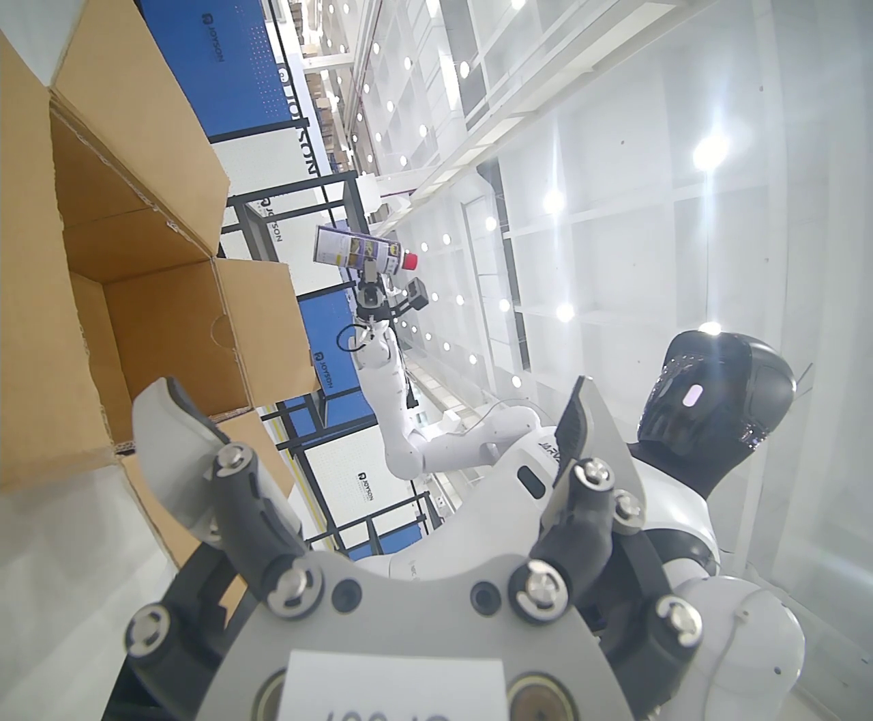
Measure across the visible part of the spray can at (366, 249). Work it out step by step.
Physical size ≈ 6.4 cm
Endpoints: (362, 270), (369, 235)
Size in pixels = √((369 − 362)² + (270 − 235)²) = 36 px
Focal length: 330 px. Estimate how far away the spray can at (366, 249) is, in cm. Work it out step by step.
Distance = focal length × physical size / size in pixels = 330 × 6.4 / 36 = 58.7 cm
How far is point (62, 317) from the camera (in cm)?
15.2
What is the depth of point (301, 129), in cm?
254.3
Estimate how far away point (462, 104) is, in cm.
463.4
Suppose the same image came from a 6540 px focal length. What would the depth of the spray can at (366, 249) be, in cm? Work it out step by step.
Distance = focal length × physical size / size in pixels = 6540 × 6.4 / 36 = 1162.7 cm
